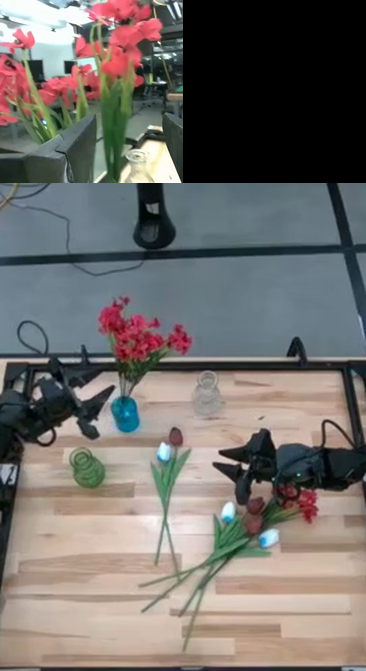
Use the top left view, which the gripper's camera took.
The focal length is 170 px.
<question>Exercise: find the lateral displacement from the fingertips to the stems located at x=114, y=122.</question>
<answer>0.4 inches to the left</answer>
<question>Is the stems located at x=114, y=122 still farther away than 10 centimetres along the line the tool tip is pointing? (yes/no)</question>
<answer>no</answer>
